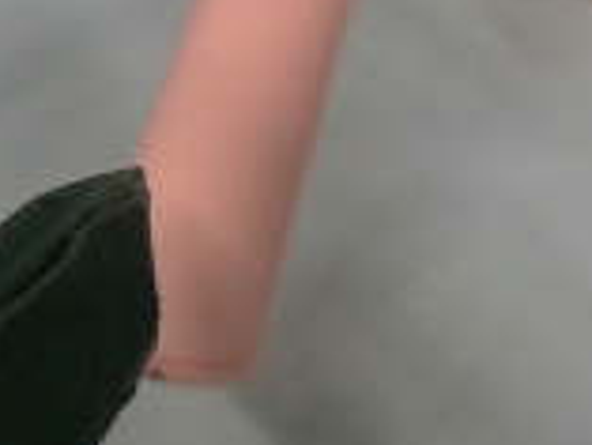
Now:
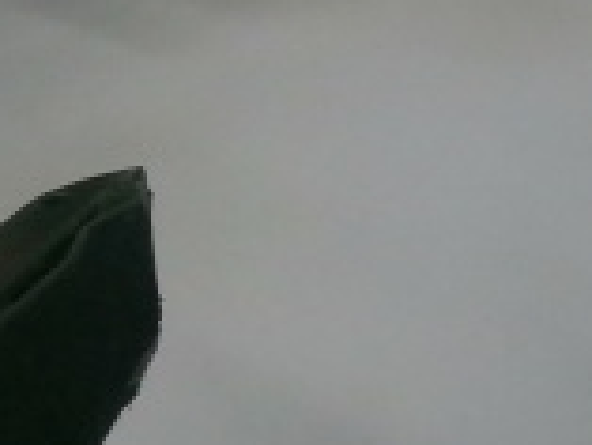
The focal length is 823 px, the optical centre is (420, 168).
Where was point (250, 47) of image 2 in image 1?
[558, 125]
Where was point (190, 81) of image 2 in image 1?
[488, 159]
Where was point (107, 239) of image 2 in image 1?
on the gripper
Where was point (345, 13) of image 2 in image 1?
out of view
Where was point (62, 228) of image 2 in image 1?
on the gripper
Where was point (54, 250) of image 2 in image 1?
on the gripper
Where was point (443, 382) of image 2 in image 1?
out of view
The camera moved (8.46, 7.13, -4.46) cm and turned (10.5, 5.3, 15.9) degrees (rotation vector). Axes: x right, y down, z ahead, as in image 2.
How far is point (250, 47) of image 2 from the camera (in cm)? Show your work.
Match in image 1: (558, 125)
Lens distortion: small
Without the rotation = (558, 125) rotated by (-10.5, -5.3, -15.9) degrees = (486, 249)
Disparity in x = 486 - 250 = 236 px
Pixels from centre = 486 - 420 = 66 px
Depth = (focal length · move right - pixels from centre · move ahead) / disparity = (823 · 8.46 - 66 · (-4.46)) / 236 = (6962.58 - (-294.36)) / 236 = 7256.94 / 236 = 30.7 cm
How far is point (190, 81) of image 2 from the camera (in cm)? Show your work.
Match in image 1: (488, 159)
Lens distortion: small
Without the rotation = (488, 159) rotated by (-10.5, -5.3, -15.9) degrees = (429, 301)
Disparity in x = 429 - 190 = 239 px
Pixels from centre = 429 - 420 = 9 px
Depth = (focal length · move right - pixels from centre · move ahead) / disparity = (823 · 8.46 - 9 · (-4.46)) / 239 = (6962.58 - (-40.14)) / 239 = 7002.72 / 239 = 29.3 cm
